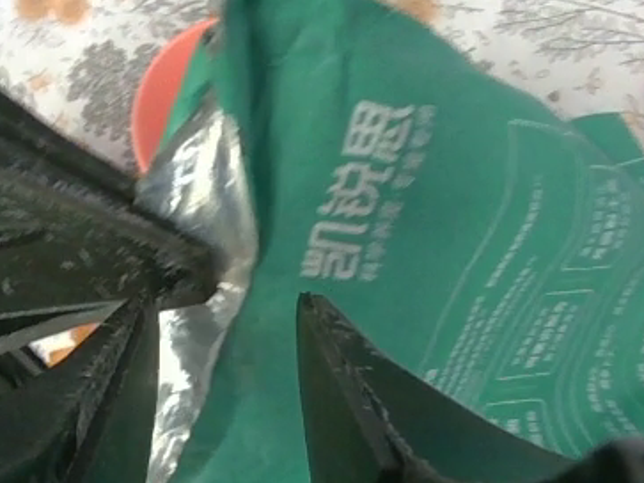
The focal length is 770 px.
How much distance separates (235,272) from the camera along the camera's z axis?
0.155m

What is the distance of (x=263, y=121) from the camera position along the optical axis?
147mm

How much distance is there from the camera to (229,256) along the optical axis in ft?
0.503

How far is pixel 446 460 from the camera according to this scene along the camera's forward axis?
0.243 feet

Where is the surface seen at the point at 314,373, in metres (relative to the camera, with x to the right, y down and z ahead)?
(-0.002, 0.021, 0.122)

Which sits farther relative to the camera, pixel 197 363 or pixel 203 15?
pixel 203 15

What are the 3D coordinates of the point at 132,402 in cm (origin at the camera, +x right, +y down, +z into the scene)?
(-2.8, 2.3, 11.0)

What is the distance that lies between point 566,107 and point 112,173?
370 mm

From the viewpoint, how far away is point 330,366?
0.353ft

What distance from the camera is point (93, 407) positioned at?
90mm

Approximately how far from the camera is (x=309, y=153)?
149 millimetres

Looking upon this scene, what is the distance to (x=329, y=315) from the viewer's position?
13.0 centimetres

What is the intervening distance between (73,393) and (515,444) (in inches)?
1.99

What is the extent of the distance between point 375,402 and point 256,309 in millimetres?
69

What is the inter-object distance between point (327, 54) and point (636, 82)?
360mm

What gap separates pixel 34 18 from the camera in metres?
0.611

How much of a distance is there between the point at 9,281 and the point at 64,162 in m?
0.027

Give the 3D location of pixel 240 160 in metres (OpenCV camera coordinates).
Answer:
(-0.016, -0.015, 0.143)

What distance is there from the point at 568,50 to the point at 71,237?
15.55 inches
